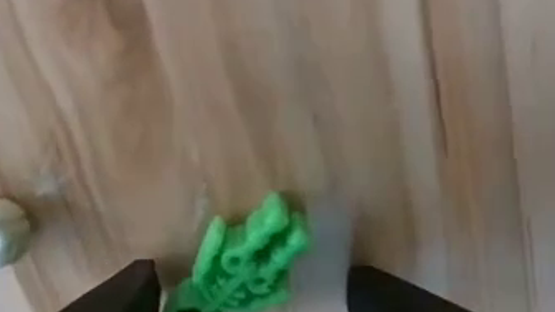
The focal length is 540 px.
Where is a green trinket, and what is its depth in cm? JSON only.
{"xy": [237, 266], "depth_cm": 10.1}
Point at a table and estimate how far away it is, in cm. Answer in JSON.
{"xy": [545, 142], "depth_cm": 9.6}
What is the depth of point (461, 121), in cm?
9.5
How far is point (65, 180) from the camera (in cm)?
10.5
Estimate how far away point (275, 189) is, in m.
0.103
